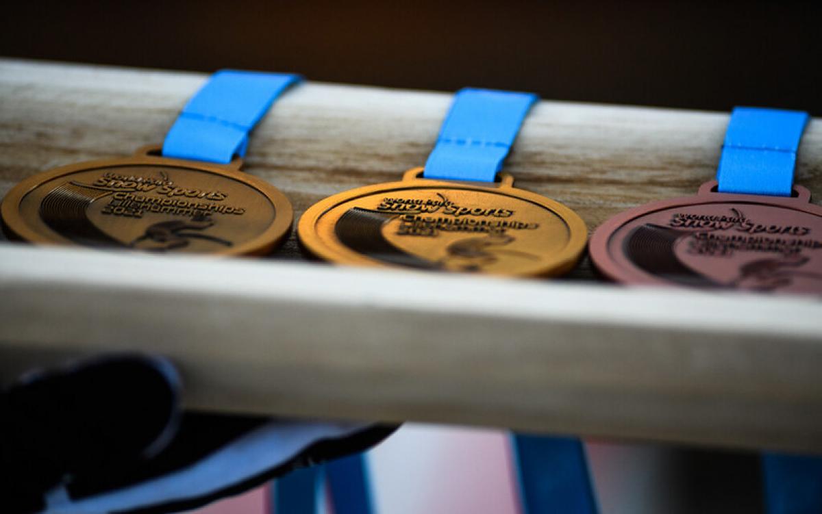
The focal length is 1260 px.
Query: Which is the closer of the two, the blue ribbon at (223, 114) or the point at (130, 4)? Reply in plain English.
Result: The blue ribbon at (223, 114) is the nearer one.
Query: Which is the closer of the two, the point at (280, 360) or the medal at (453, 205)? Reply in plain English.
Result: The point at (280, 360) is the nearer one.
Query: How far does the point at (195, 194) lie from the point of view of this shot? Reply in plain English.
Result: It's 35.7 cm away.
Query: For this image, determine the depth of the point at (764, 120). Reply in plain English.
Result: 38.9 cm from the camera.
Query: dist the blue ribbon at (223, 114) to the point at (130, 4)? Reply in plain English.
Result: ~20.7 cm
